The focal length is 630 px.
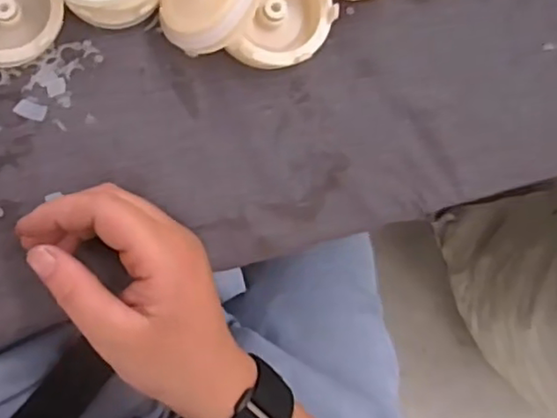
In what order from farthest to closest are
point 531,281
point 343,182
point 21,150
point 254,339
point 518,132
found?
point 531,281
point 254,339
point 518,132
point 343,182
point 21,150

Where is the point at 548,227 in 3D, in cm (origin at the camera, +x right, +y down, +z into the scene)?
(36.5, 2.6, 94.0)

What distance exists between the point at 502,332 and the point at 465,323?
0.094m

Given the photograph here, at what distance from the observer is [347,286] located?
51.1 centimetres

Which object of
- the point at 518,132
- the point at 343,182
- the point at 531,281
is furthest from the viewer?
the point at 531,281

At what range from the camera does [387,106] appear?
36.2cm

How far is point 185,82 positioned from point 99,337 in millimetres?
150

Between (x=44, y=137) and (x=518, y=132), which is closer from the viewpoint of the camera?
(x=44, y=137)

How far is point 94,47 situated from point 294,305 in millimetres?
249

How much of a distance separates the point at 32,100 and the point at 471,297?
2.894ft

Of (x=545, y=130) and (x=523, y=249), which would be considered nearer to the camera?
(x=545, y=130)

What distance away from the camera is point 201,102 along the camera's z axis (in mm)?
339

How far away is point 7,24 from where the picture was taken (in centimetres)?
31.1

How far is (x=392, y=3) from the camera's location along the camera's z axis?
0.378 metres

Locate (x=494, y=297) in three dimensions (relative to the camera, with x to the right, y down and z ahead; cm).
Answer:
(31.6, 13.2, 100.3)

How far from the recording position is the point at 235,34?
31.4 centimetres

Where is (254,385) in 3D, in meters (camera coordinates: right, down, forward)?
(-0.012, 0.081, 0.292)

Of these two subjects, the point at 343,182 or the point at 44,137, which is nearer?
the point at 44,137

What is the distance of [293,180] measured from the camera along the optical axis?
34.3cm

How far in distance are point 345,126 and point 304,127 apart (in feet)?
0.074

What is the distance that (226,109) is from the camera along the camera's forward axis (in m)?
0.341

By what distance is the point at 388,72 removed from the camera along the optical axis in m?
0.367

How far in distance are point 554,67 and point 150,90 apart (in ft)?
0.782
